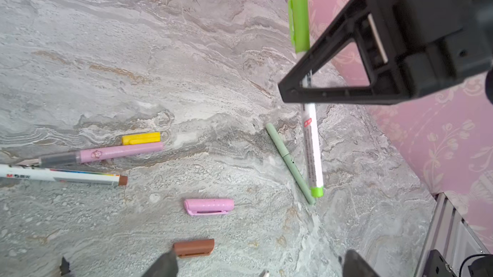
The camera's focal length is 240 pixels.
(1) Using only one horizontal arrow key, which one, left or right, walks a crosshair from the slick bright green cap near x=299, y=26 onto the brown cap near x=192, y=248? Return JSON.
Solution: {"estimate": "left"}
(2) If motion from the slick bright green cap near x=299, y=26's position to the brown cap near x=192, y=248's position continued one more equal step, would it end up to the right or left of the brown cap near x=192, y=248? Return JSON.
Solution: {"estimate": "left"}
